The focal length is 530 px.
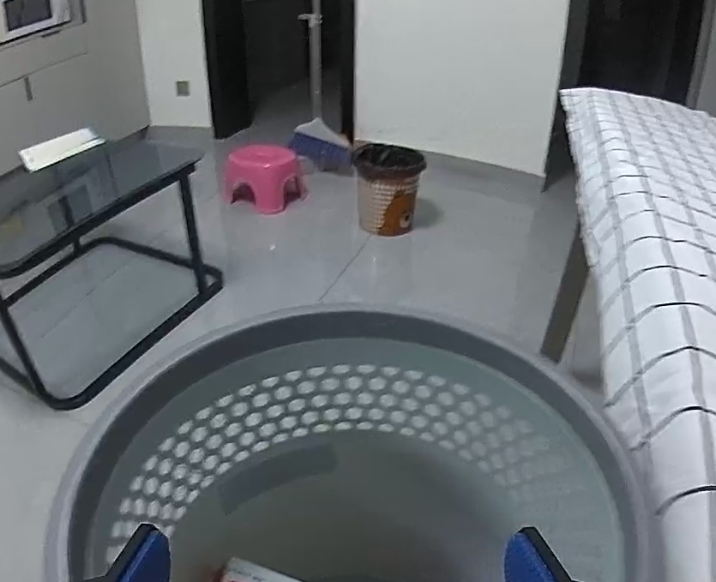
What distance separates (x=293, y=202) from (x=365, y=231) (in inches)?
14.68

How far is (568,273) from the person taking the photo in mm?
1060

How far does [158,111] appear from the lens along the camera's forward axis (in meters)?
2.853

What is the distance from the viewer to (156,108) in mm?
2835

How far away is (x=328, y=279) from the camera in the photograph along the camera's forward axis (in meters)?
1.644

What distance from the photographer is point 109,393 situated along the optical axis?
3.993 ft

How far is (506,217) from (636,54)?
2148 millimetres

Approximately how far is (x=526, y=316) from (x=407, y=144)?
126.9 centimetres

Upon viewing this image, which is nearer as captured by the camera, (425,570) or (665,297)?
(665,297)

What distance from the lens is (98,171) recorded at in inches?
52.09

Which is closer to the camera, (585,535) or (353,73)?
(585,535)

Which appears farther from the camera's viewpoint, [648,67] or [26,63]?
[648,67]

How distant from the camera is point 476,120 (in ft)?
7.562

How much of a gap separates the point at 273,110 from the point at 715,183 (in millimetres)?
2998

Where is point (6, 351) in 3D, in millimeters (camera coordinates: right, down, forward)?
(-1060, 133, 1331)

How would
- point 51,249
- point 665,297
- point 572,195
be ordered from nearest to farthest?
1. point 665,297
2. point 51,249
3. point 572,195

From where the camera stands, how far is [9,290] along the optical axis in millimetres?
1591

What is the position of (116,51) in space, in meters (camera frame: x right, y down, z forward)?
(-1.268, -1.371, 2.448)

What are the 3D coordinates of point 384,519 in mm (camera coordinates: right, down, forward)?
(21, 167, 360)

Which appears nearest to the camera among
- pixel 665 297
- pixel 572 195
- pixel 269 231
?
pixel 665 297

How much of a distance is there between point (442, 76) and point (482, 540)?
225.5 cm

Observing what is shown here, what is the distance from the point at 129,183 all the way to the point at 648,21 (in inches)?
134.80

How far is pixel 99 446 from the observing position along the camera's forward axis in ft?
0.701
